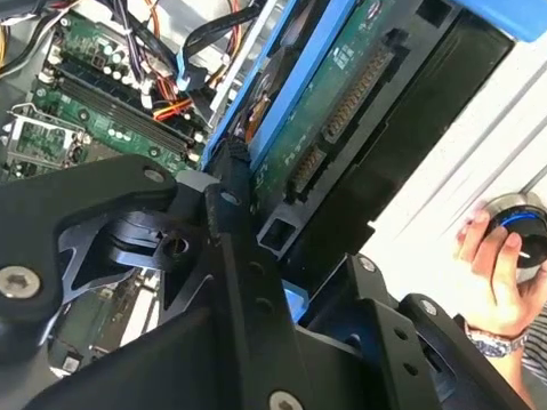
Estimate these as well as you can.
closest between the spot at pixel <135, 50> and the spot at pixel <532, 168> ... The spot at pixel <135, 50>
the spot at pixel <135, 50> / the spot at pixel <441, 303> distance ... 449 mm
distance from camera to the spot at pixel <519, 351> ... 545 mm
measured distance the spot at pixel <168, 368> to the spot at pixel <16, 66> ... 421 mm
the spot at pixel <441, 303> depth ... 564 mm
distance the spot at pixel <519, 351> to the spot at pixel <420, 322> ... 520 mm
